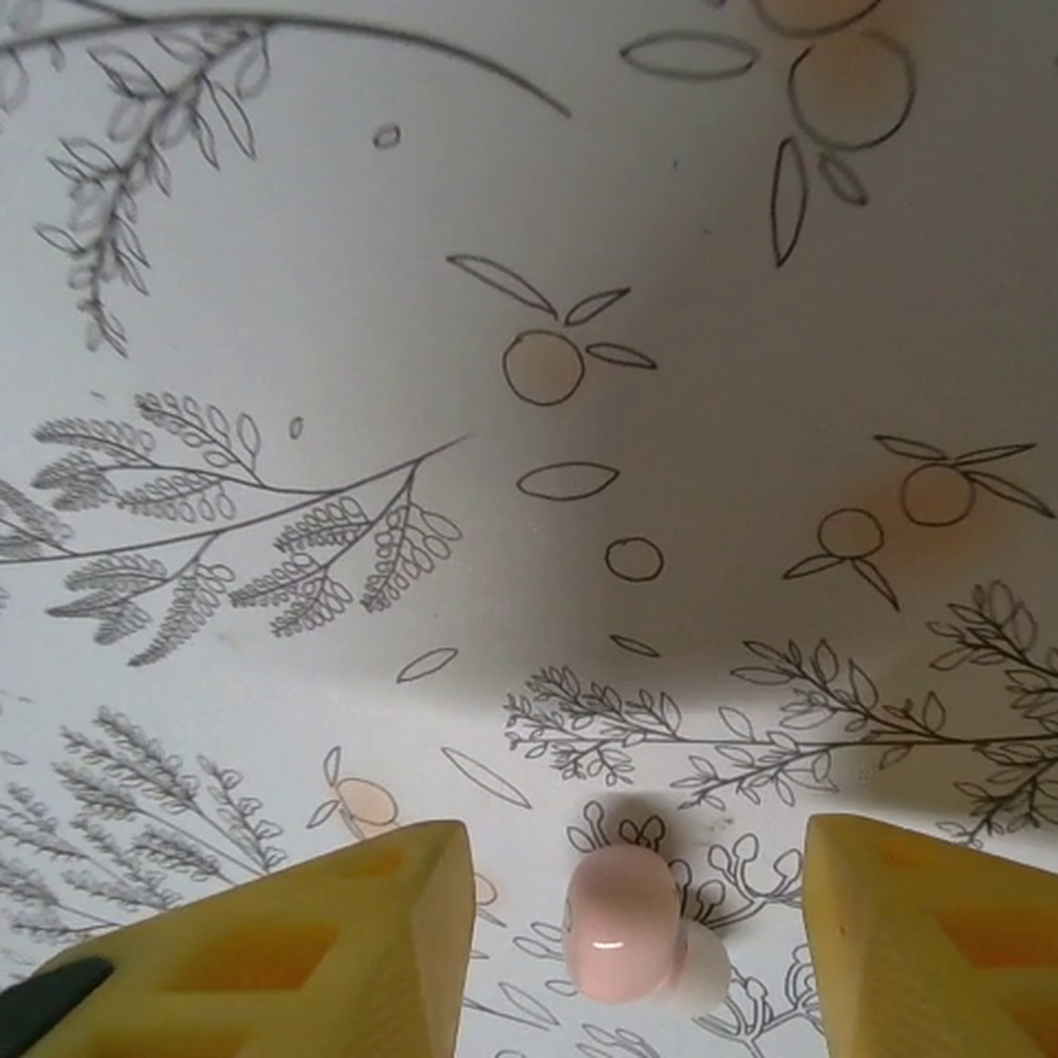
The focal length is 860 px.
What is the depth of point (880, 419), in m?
0.080
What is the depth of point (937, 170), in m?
0.069
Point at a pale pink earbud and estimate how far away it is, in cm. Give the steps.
Location: (629, 942)
Edges: (638, 1000), (660, 856)
Span in pixels = √((660 - 638)² + (1000 - 856)²) = 146 px
True span ≈ 1.8 cm
Distance from the camera = focal length × true span / span in pixels = 860 × 1.8 / 146 = 10.6 cm
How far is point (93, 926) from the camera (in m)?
0.163
